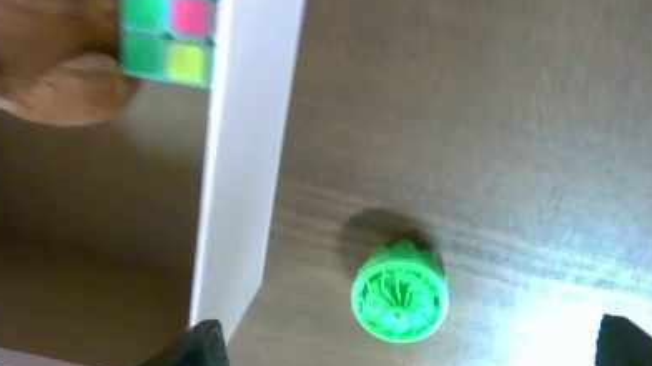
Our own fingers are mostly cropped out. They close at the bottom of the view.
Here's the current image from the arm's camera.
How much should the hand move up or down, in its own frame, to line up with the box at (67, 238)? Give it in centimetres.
The gripper should go 10.6 cm down.
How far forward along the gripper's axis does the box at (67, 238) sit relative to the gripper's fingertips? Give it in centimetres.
Looks like 19.1 cm.
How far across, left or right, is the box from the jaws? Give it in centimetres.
19.5 cm left or so.
